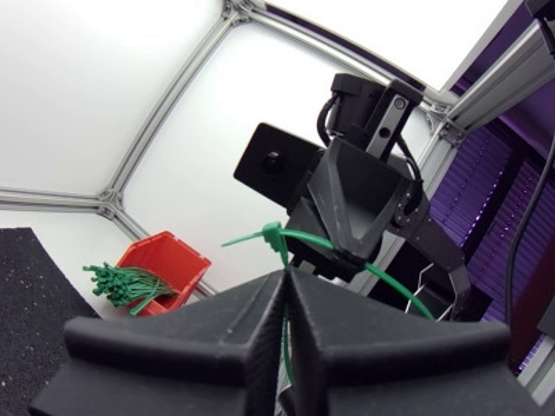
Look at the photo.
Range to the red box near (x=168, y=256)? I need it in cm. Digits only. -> 73.6
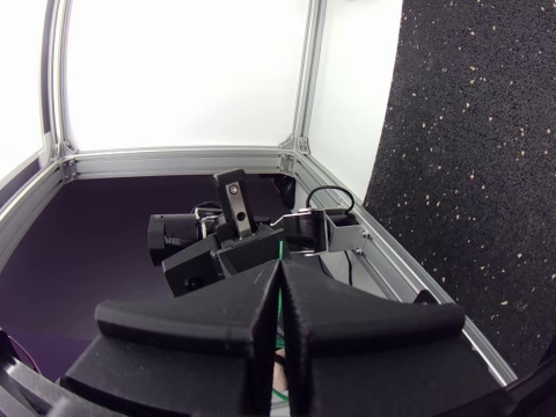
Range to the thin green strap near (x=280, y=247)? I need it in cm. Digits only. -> 17.5
